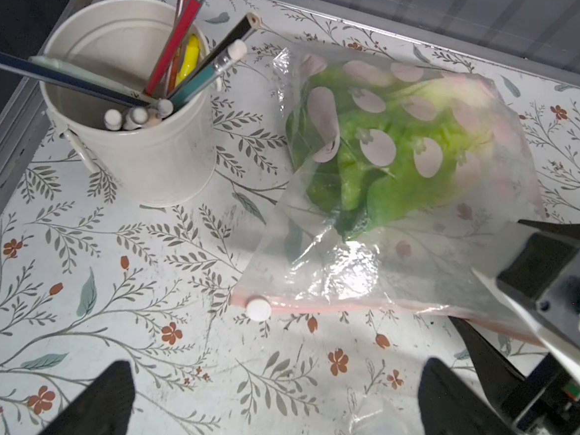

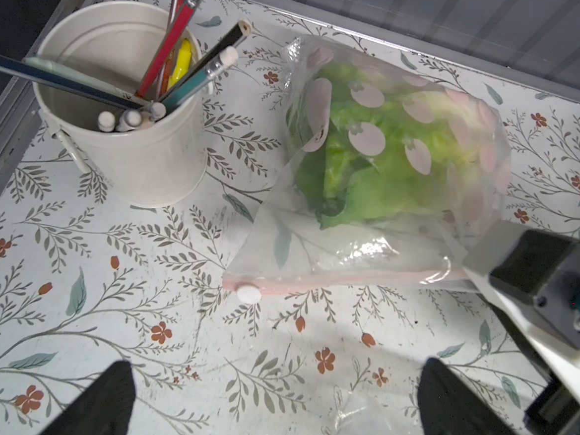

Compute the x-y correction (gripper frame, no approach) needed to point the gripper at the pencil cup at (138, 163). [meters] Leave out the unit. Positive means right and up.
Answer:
[-0.088, 0.003]
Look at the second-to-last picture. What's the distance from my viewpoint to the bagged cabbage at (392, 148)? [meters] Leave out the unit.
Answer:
0.217
